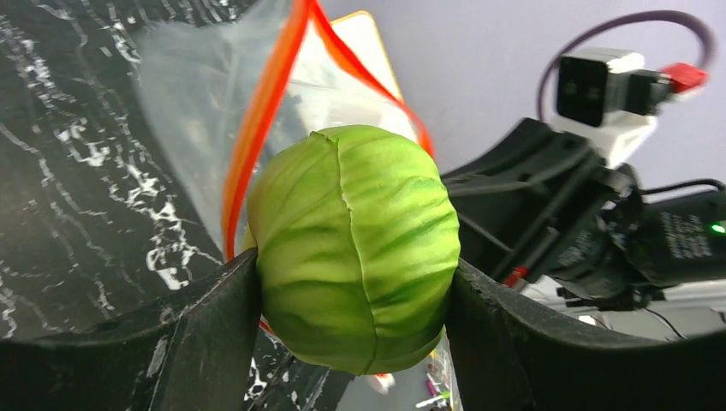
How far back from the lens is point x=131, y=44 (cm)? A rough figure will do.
40 centimeters
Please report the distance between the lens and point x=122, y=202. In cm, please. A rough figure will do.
35 centimeters
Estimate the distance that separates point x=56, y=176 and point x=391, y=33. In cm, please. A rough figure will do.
63 centimeters
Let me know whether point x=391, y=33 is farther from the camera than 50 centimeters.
yes
